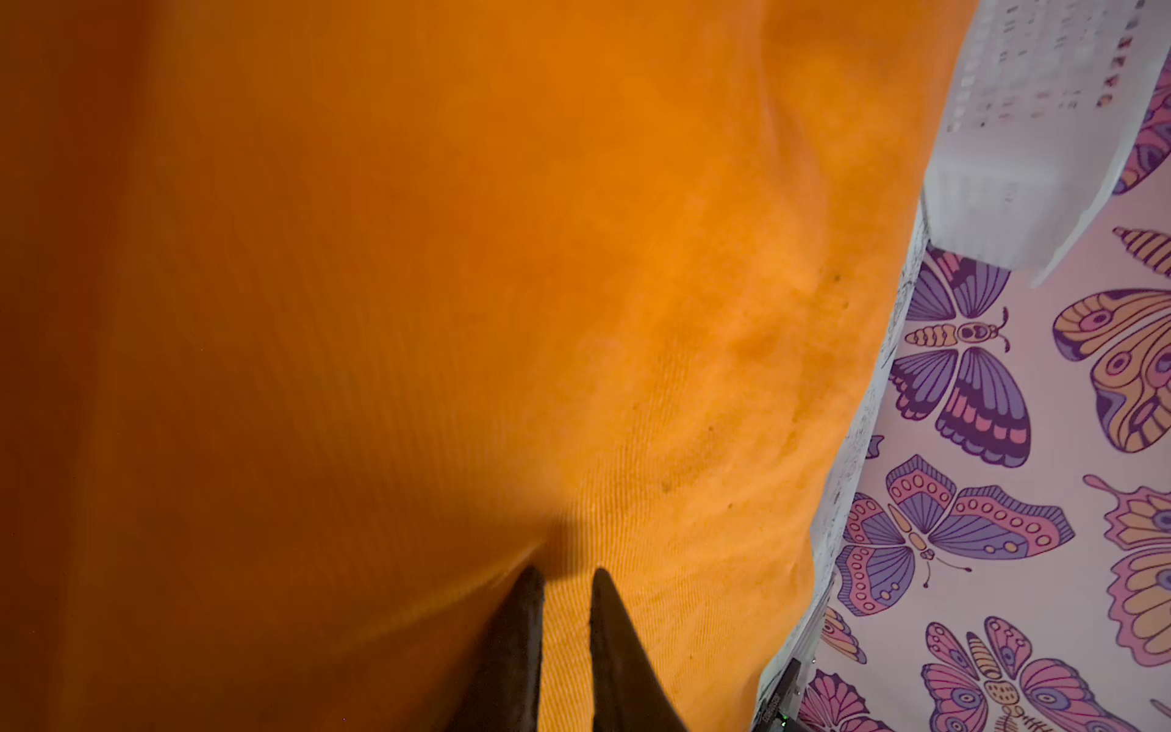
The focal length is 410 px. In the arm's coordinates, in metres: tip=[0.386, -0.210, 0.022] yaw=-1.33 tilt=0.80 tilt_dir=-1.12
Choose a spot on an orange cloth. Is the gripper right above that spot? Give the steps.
Orange cloth: at (595, 250)
Where the gripper would land: (558, 583)
Gap right in the image ~ 0.002 m
Gap up in the image ~ 0.073 m
Image right, in the arm's axes = (cos(yaw), sin(yaw)) = (cos(-1.33), sin(-1.33)) = (0.238, -0.971)
Image up, in the arm's axes = (-sin(yaw), cos(yaw)) = (0.971, 0.238)
Move = gap right * image right + gap up * image up = 0.002 * (0.238, -0.971) + 0.073 * (0.971, 0.238) = (0.071, 0.015) m
Goal = tip + move = (0.386, -0.210) + (0.071, 0.015) = (0.457, -0.195) m
Length of the move = sqrt(0.071**2 + 0.015**2) = 0.073 m
Lined up (within 0.02 m)? 0.073 >= 0.02, so no
